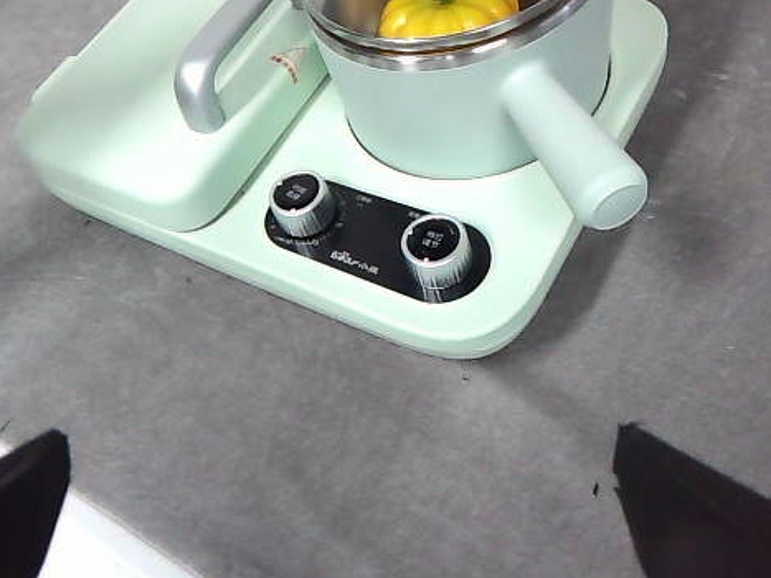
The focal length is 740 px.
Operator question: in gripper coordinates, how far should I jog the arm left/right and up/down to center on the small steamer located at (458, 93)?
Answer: The gripper should go 5.6 cm right and 2.4 cm up.
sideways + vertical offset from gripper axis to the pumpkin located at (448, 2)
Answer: The alignment correction needed for the pumpkin located at (448, 2) in the gripper's own frame is 6.0 cm right and 6.2 cm up.
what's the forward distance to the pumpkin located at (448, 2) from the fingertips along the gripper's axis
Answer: About 33.6 cm, forward only.
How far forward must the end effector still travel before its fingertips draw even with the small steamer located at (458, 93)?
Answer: Estimated 25.6 cm.
